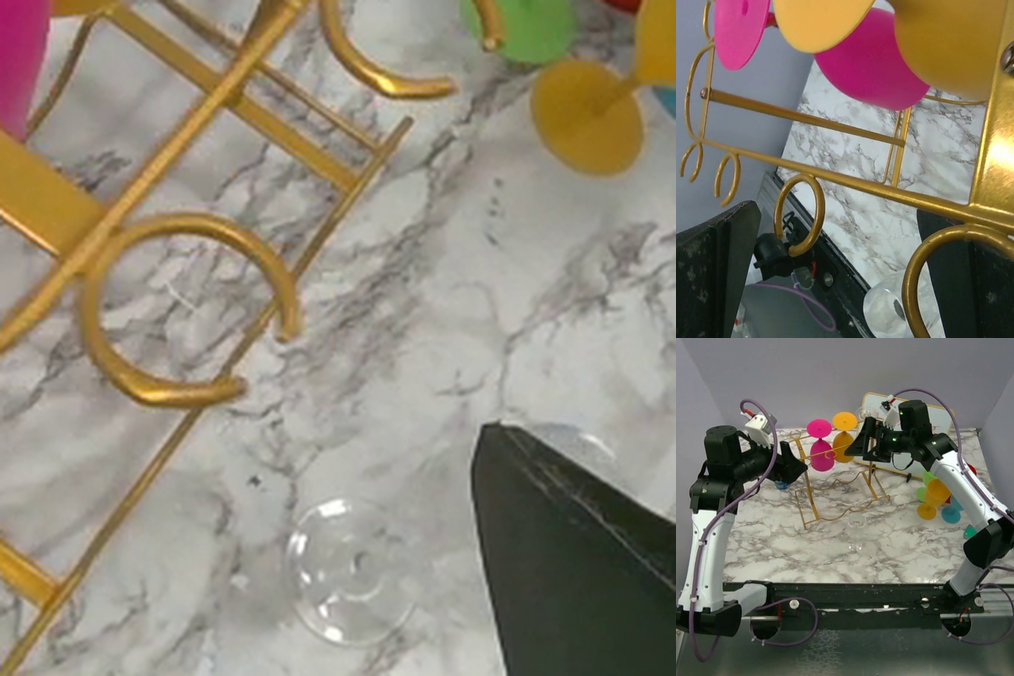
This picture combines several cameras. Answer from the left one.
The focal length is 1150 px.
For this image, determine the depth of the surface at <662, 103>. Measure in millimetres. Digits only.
711
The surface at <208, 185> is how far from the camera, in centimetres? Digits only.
57.6
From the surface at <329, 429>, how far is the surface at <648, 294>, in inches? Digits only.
8.5
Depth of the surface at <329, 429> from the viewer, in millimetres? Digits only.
562
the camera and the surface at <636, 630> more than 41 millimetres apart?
yes
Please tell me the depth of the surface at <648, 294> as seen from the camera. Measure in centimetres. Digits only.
66.2
